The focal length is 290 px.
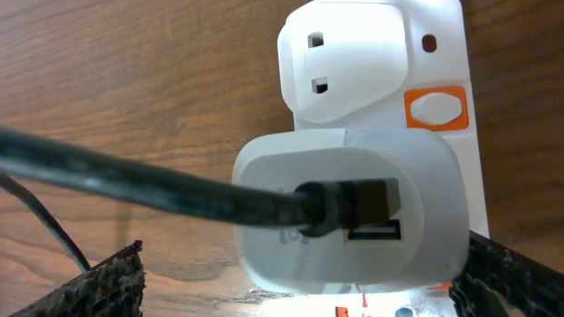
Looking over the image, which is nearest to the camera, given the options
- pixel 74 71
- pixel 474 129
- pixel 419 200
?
pixel 419 200

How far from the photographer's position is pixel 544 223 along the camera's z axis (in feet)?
0.361

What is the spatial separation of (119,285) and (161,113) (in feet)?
0.386

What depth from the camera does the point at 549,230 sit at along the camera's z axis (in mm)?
110

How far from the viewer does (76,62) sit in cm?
20.6

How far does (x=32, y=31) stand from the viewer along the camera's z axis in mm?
225

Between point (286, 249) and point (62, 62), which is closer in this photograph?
point (286, 249)

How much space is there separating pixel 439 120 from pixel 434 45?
2.7 cm

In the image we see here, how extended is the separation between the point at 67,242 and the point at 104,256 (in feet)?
0.129

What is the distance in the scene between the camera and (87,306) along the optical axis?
70 millimetres

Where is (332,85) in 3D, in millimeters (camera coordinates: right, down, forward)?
(19, -28, 112)

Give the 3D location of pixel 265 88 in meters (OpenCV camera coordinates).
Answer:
(-0.009, -0.037, 0.153)

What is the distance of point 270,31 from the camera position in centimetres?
15.3

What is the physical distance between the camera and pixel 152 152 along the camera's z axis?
180mm

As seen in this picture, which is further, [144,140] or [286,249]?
[144,140]

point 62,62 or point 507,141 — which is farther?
point 62,62

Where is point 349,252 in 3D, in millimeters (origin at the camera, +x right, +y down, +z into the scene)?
(18, 25, 78)

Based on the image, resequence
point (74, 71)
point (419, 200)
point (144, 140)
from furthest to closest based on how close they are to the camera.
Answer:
1. point (74, 71)
2. point (144, 140)
3. point (419, 200)

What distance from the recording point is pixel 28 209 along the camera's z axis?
0.222 meters

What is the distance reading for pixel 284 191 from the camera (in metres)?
0.086

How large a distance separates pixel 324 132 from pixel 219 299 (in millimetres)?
122

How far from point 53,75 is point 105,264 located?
203 mm

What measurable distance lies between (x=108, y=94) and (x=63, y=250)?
0.117 metres
